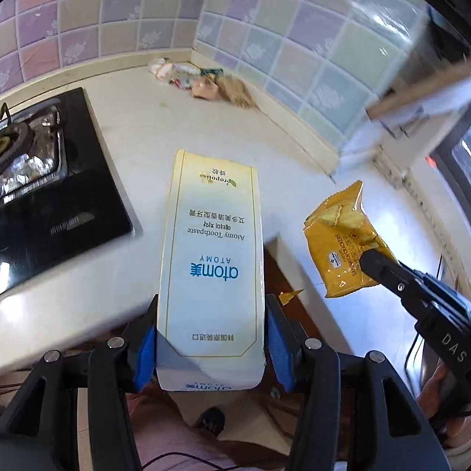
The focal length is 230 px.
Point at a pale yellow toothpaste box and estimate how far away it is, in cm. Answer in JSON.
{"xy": [212, 259], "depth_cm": 10.6}
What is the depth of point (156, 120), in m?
0.328
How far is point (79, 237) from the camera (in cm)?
21.1
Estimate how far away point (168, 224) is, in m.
0.106
